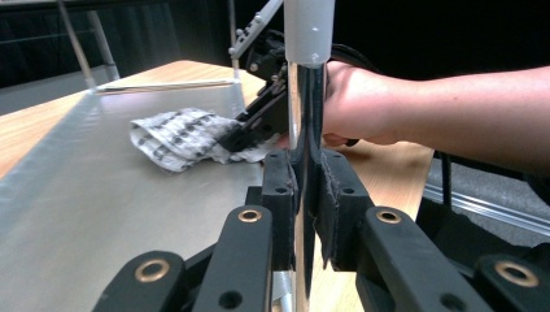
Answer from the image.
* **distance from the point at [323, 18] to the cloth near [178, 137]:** 0.262 metres
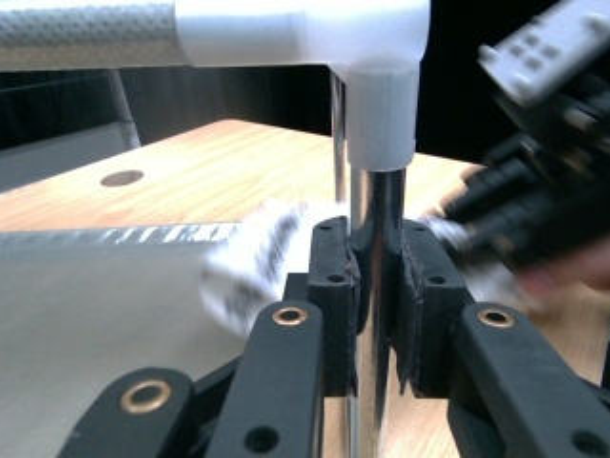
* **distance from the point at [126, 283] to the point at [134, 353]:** 0.083 metres
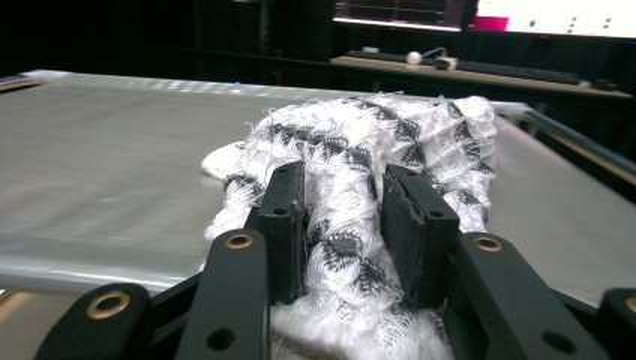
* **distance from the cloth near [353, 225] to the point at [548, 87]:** 1.244 metres
